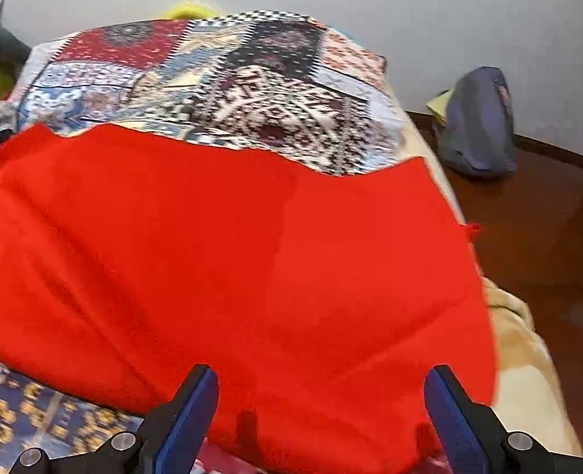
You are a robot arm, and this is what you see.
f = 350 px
Which is closer to the camera if you compare pixel (378,177) and pixel (439,347)? Answer: Pretty sure it's pixel (439,347).
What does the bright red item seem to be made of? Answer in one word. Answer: Fabric
Which is closer to the camera if you compare the patchwork bedspread at (272,80) and pixel (543,94)? Answer: It's the patchwork bedspread at (272,80).
Which is farther away in this picture, pixel (297,441) or pixel (485,419)? Answer: Pixel (297,441), it's more distant.
From the viewpoint of this shot, is pixel (537,102) under 230 centimetres away? Answer: yes
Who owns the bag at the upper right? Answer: Can't tell from the photo
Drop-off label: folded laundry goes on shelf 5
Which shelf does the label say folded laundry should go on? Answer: Shelf 5
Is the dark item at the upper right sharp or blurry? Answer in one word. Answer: Blurry
